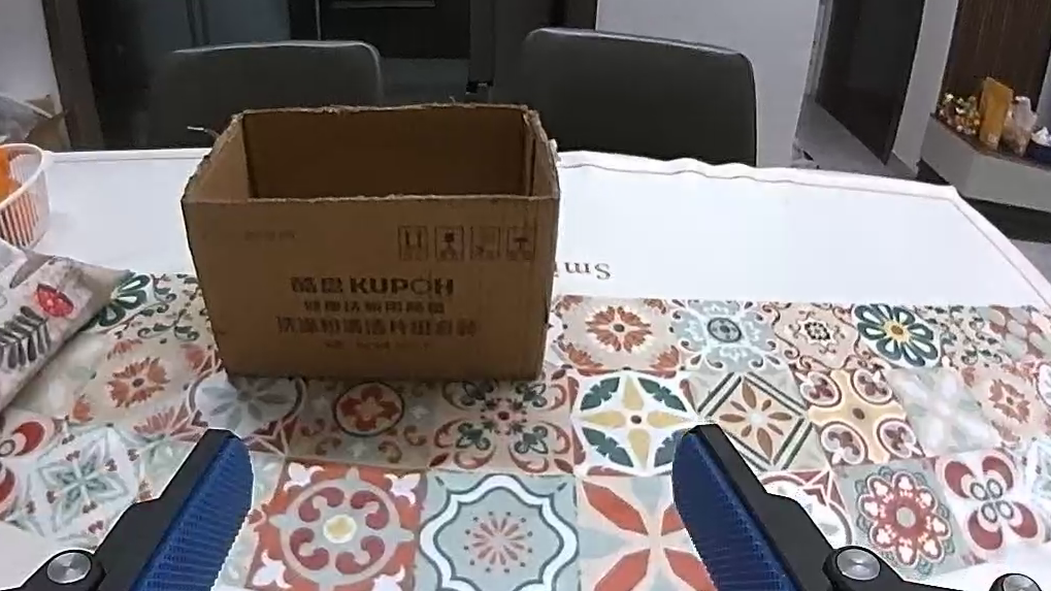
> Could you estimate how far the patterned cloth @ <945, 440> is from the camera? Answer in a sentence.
The estimated depth of the patterned cloth @ <945, 440> from the camera is 371 millimeters.
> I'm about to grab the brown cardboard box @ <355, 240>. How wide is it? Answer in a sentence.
Edge to edge, the brown cardboard box @ <355, 240> spans 227 millimeters.
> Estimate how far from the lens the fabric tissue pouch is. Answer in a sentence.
The distance from the camera to the fabric tissue pouch is 434 millimeters.
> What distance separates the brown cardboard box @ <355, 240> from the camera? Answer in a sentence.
The distance between the camera and the brown cardboard box @ <355, 240> comes out to 374 millimeters.
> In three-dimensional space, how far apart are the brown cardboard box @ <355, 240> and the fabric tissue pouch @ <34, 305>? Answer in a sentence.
The estimated distance from the fabric tissue pouch @ <34, 305> to the brown cardboard box @ <355, 240> is 294 millimeters.
